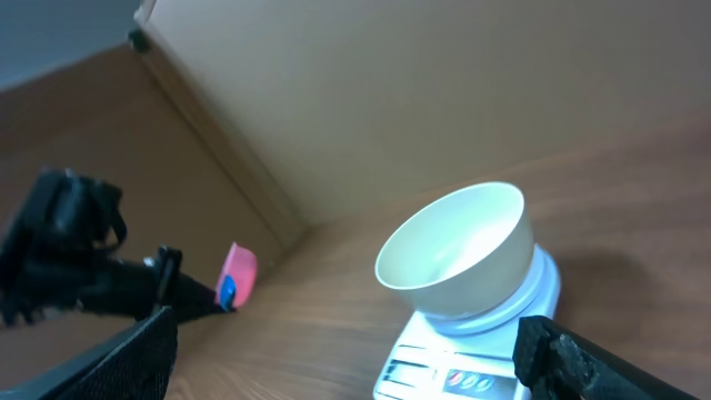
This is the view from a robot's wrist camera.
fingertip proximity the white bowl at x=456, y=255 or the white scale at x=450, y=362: the white scale
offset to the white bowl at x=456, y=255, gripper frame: right 12.4 cm, down 17.1 cm and forward 29.7 cm
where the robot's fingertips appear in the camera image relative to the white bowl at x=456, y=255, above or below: below
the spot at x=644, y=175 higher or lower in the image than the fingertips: higher
